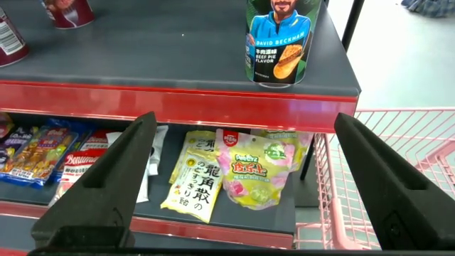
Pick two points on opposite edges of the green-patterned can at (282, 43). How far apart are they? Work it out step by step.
Real size ~ 5.9 cm
Opposite edges: (246, 43), (310, 44)
Size in pixels = sqrt((310 - 246)**2 + (44 - 43)**2) = 64 px
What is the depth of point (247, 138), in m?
0.492
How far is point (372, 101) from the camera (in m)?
1.748
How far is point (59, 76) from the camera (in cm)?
27.1
